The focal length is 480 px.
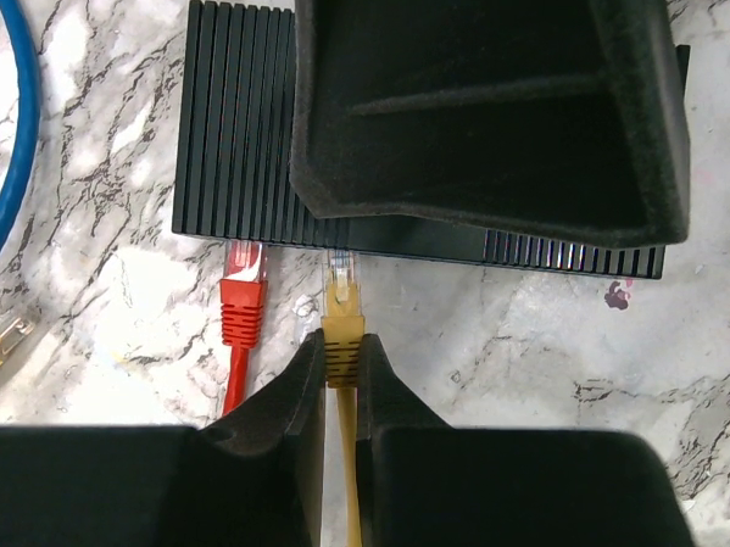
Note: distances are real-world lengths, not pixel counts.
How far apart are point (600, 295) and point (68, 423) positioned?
193mm

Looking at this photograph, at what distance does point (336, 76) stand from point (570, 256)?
3.57 inches

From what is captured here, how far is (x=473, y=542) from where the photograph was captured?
0.029 m

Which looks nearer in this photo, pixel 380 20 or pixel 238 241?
pixel 380 20

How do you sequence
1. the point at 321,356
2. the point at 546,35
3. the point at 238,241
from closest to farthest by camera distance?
the point at 546,35
the point at 321,356
the point at 238,241

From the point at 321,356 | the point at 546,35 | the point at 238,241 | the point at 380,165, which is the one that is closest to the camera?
the point at 546,35

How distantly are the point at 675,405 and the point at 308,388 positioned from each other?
13.5 centimetres

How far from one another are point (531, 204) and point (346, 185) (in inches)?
1.69

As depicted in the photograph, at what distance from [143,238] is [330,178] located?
9.1cm

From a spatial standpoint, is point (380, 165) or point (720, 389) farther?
point (720, 389)

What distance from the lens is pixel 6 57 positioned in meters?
0.162

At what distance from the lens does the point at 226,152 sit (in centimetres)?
13.5

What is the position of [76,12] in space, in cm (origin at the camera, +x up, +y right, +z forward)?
(8.8, -9.7, 16.1)

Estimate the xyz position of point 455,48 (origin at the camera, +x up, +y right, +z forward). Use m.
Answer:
(0.031, 0.013, 0.066)

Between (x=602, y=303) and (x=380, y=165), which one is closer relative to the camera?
(x=380, y=165)

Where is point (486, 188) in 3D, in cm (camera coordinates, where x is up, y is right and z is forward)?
(1.4, 2.0, 8.0)

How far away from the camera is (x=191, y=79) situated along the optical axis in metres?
0.134

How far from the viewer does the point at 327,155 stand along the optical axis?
0.099 m

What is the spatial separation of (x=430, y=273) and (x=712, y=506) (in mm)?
127

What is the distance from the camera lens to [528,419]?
0.532 ft

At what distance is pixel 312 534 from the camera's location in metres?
0.080

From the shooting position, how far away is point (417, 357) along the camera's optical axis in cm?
16.2

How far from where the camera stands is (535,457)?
0.105 ft
